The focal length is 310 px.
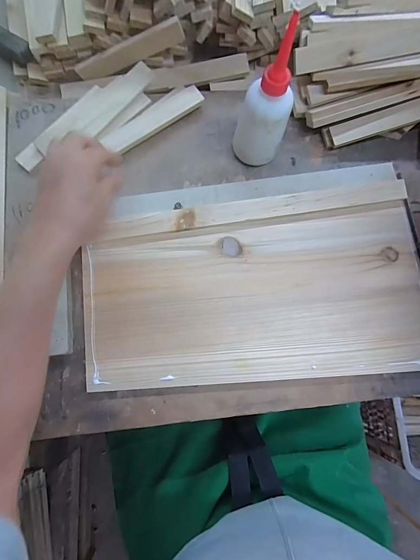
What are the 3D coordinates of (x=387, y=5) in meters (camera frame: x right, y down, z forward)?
(0.223, -0.345, 0.405)

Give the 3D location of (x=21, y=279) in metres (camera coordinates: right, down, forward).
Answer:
(-0.160, 0.000, 0.255)

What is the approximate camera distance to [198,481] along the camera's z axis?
38.8 cm

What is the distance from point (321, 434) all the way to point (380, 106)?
45.3cm

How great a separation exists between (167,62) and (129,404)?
0.469 metres

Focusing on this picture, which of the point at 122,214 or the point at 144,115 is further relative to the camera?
the point at 144,115

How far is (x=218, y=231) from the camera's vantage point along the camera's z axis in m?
0.394

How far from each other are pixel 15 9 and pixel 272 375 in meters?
0.656

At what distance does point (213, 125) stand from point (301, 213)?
17.9 centimetres

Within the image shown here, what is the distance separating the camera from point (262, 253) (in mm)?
396

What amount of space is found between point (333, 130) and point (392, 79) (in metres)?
0.089

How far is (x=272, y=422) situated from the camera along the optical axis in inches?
16.39

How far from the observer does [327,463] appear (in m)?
0.402

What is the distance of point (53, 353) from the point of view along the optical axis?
13.26 inches

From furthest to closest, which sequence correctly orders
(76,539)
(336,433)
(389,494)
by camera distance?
(389,494) → (76,539) → (336,433)

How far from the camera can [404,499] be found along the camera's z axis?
963 millimetres

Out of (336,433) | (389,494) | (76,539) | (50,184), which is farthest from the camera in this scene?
(389,494)

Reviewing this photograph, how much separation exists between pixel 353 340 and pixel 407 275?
117 mm

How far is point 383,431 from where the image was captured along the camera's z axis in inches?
31.63

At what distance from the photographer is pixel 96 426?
13.35 inches

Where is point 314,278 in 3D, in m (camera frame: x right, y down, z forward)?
(0.132, -0.001, 0.396)

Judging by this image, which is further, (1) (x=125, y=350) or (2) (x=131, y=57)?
(2) (x=131, y=57)
